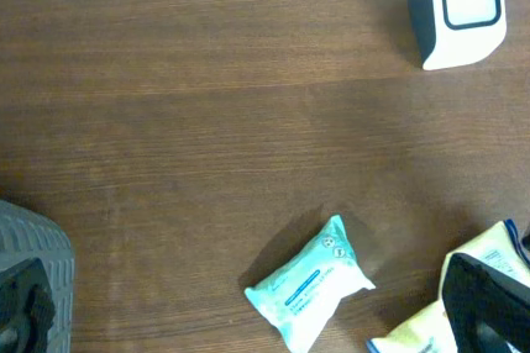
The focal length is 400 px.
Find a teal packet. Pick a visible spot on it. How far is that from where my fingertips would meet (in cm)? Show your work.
Where the fingertips would meet: at (246, 278), depth ≈ 9.5 cm
Teal packet: at (295, 296), depth ≈ 41.6 cm
Forward = object depth - fingertip depth = 41.6 - 9.5 = 32.1 cm
Right of the fingertips ≈ 4.8 cm
Down from the fingertips ≈ 13.2 cm
Distance = √(forward² + right² + down²) = √(32.1² + 4.8² + 13.2²) = 35.0 cm
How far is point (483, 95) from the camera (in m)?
0.512
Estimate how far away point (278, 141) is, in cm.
48.0
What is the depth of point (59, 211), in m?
0.445
